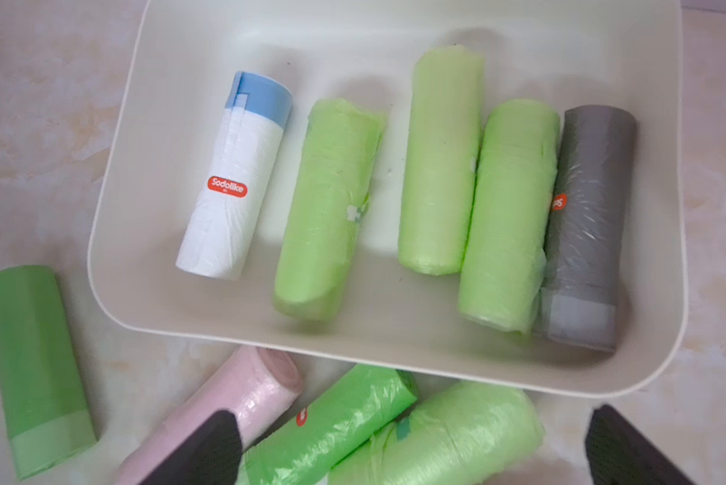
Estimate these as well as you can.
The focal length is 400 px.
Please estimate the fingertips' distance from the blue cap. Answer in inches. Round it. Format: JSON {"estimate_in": 10}
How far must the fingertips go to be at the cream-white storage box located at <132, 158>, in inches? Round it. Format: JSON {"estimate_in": 11}
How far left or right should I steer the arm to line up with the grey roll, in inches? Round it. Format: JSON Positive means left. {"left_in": -5}
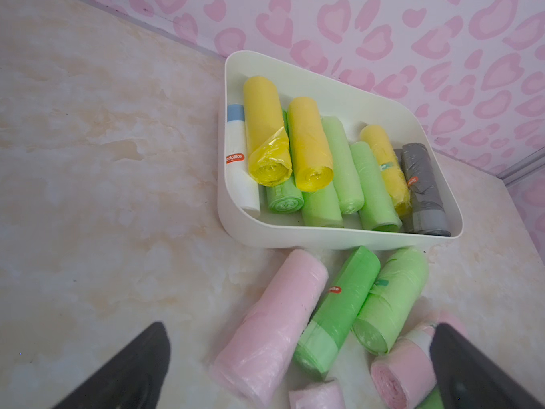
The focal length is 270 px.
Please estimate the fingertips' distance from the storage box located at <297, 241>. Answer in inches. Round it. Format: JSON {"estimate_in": 8}
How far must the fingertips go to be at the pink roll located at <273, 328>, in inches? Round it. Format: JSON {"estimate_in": 7}
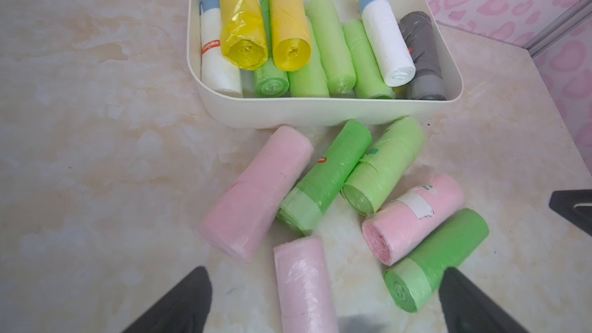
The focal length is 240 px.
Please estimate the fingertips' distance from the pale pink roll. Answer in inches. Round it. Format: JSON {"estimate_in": 6}
